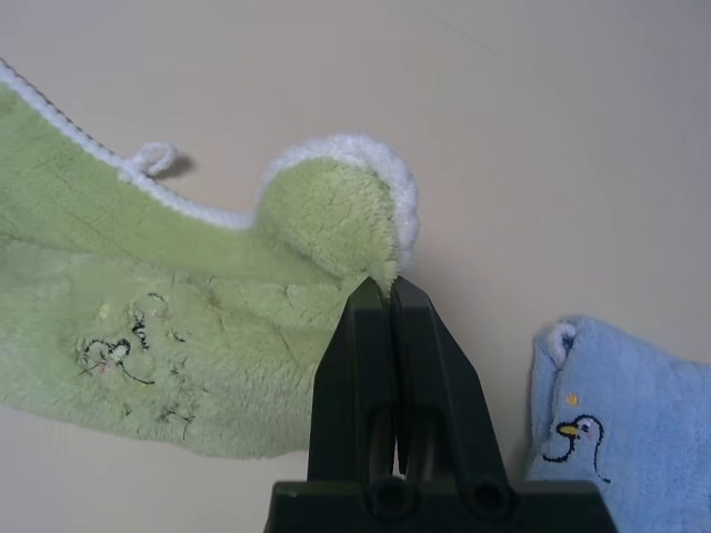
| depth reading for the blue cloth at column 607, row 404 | 21.0 centimetres. |
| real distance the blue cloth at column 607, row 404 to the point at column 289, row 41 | 31.2 centimetres. |
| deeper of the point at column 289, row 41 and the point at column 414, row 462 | The point at column 289, row 41. |
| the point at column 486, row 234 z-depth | 28.8 centimetres. |
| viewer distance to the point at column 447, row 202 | 29.3 centimetres. |
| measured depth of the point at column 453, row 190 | 29.7 centimetres. |
